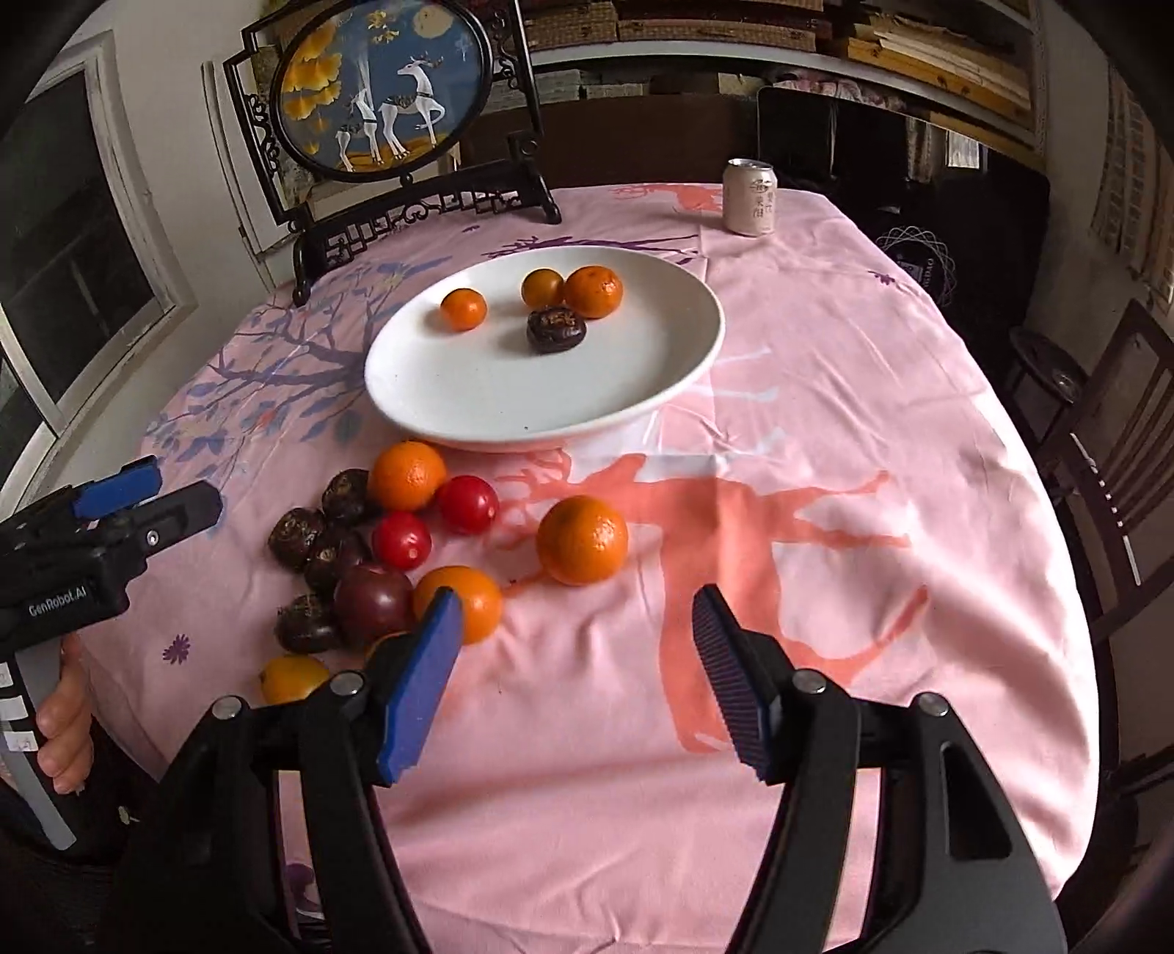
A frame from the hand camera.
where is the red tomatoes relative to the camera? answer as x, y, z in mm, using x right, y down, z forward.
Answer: (-86, 30, 206)
